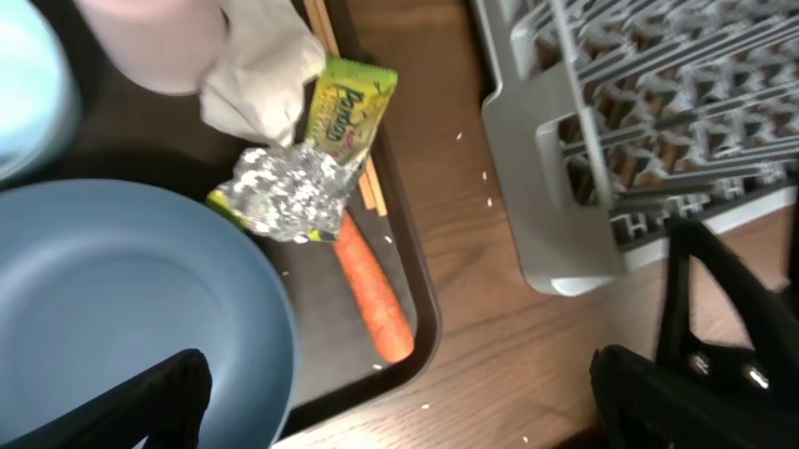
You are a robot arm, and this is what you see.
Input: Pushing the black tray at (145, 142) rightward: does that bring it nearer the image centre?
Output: Yes.
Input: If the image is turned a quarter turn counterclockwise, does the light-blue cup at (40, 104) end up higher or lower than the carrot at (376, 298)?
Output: Lower.
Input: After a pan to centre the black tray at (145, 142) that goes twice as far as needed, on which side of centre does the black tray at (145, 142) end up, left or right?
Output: Right.
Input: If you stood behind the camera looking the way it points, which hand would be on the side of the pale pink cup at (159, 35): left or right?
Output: Left.
